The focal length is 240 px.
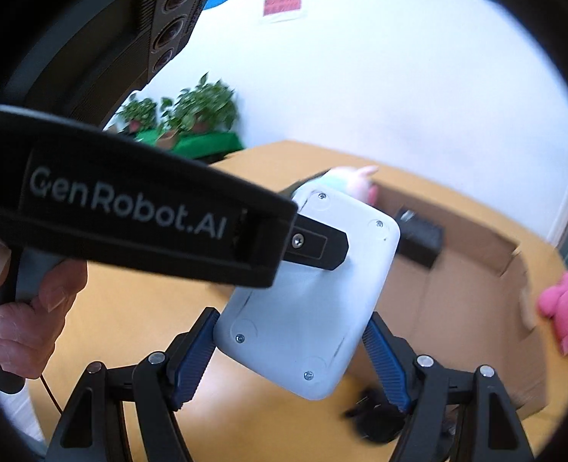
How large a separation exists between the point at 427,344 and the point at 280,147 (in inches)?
34.09

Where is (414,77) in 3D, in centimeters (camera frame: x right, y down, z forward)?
(46.8, -57.2, 62.1)

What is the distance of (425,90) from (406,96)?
0.081 m

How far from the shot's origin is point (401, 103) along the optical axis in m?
0.705

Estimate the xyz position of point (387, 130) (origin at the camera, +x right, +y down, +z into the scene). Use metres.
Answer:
(0.397, -0.399, 0.791)

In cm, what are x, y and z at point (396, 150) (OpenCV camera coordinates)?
(43.6, -32.1, 80.5)

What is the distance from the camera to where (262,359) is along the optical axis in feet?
0.321

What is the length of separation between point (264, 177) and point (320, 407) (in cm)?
56.2

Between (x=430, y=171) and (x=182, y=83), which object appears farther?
(x=182, y=83)

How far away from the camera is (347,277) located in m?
0.109

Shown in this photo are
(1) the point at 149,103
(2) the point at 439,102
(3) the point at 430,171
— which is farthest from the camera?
(1) the point at 149,103

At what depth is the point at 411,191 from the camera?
0.621 metres

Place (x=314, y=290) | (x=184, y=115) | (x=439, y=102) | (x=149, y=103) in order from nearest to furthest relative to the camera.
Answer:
(x=314, y=290)
(x=439, y=102)
(x=184, y=115)
(x=149, y=103)

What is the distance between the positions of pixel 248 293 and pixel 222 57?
1457mm

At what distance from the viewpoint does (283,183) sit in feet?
1.948

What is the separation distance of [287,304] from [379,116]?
0.910 meters

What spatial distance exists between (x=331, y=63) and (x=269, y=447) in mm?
1116

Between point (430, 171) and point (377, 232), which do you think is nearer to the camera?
point (377, 232)

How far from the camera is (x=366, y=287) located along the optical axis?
107 millimetres

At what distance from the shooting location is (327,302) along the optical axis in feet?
0.346

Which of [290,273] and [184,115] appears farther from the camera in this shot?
[184,115]

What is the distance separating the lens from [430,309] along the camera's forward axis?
0.264 meters

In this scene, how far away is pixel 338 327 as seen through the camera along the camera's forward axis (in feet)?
0.331
